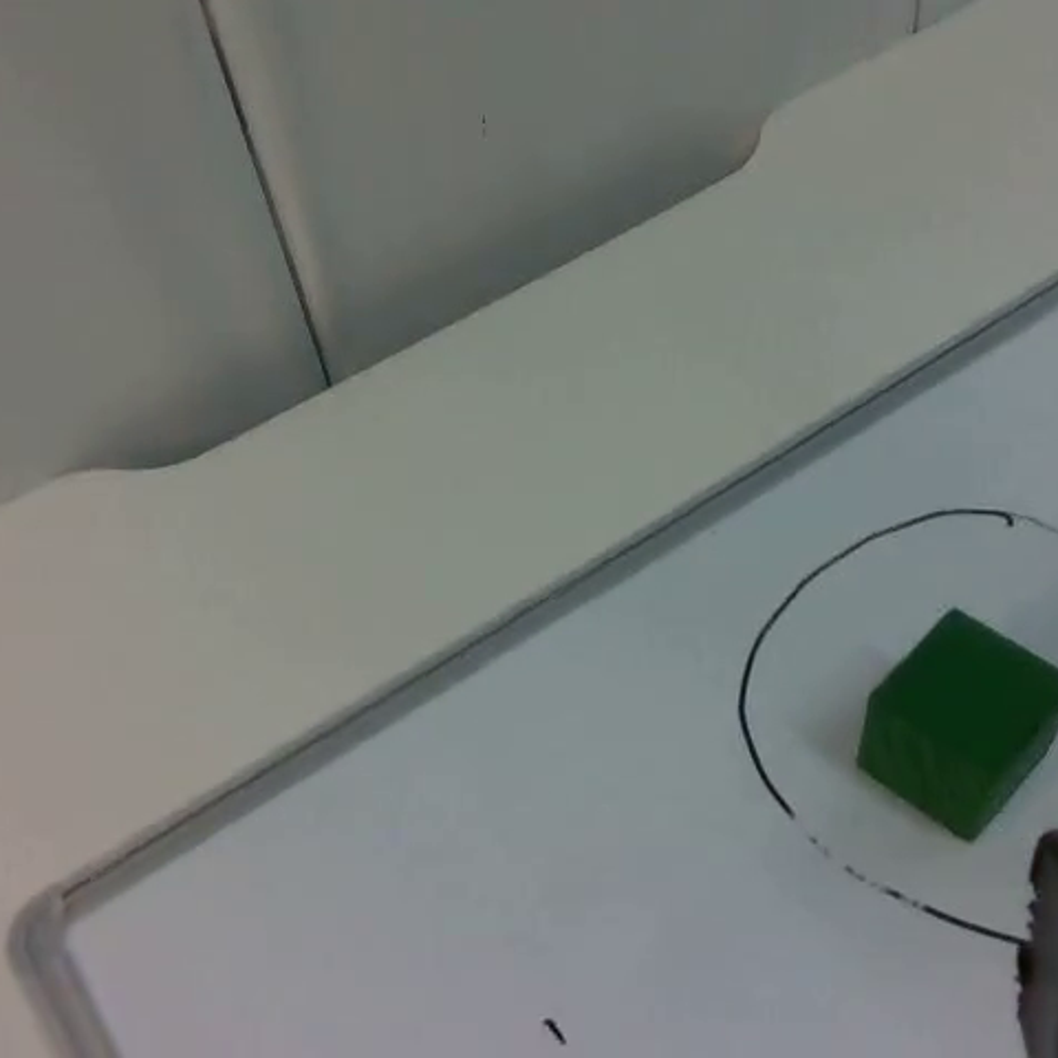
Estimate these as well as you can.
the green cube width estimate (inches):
2.2
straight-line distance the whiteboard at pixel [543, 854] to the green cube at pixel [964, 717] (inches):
6.0
